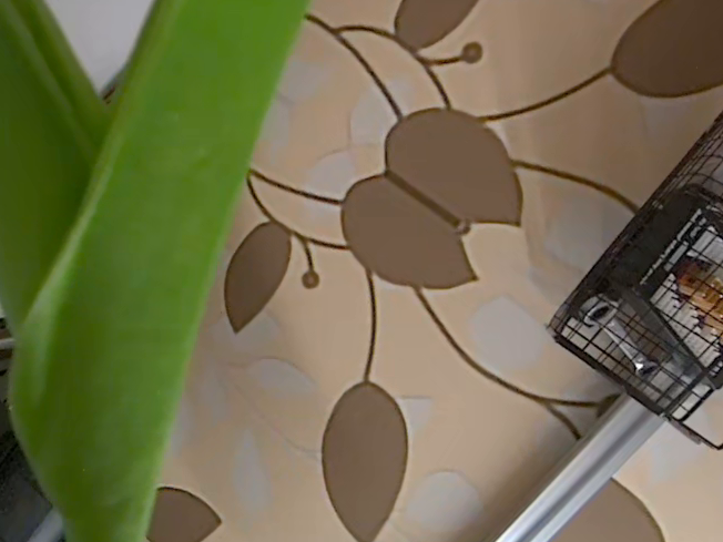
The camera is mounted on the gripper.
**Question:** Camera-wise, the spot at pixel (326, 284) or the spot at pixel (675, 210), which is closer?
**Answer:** The spot at pixel (675, 210).

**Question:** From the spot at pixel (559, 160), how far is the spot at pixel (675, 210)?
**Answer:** 16.6 cm.

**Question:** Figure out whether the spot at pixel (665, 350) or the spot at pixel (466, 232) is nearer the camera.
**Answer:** The spot at pixel (665, 350).

